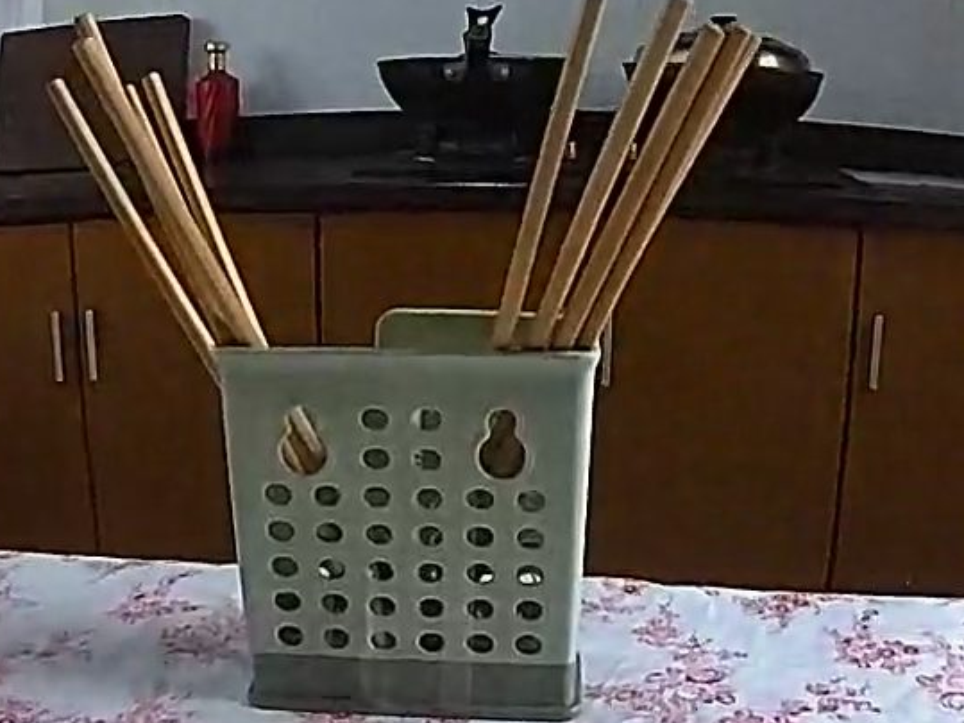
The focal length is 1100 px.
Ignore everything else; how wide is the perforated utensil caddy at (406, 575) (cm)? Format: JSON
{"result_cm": 12.5}
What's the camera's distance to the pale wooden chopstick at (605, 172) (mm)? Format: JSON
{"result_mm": 324}
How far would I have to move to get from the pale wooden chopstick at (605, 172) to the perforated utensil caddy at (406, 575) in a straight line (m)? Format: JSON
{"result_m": 0.159}
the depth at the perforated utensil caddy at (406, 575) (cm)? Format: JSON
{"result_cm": 39.2}
